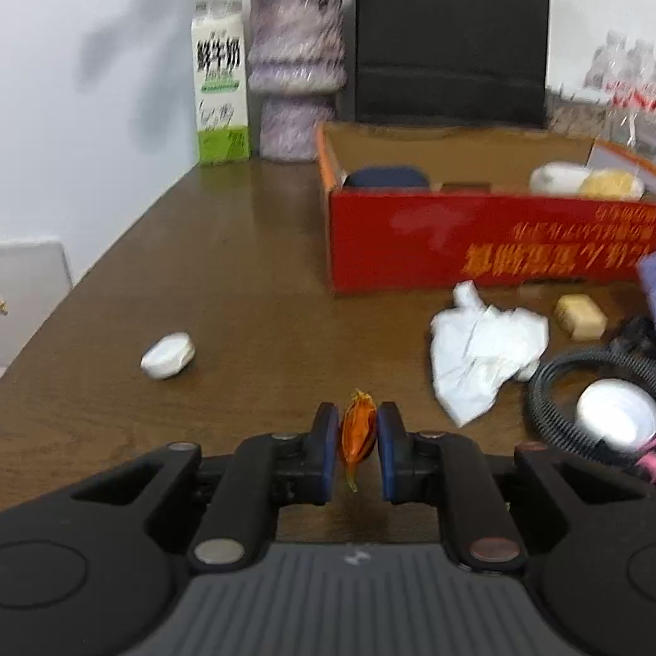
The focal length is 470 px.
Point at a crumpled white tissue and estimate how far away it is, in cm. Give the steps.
Pixel: (482, 355)
Endpoints: (430, 336), (514, 378)
Apparent size = √((514 - 430)² + (378 - 336)²) = 94 px
Real size ≈ 4.8 cm
Depth = focal length × real size / apparent size = 470 × 4.8 / 94 = 24.0 cm
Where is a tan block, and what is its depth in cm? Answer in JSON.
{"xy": [581, 314], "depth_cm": 26.7}
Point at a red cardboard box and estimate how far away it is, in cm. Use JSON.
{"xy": [489, 249], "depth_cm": 29.8}
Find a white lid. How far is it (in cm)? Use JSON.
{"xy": [615, 414], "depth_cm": 18.9}
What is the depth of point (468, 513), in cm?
7.0
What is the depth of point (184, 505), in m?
0.080
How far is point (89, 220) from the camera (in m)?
0.773
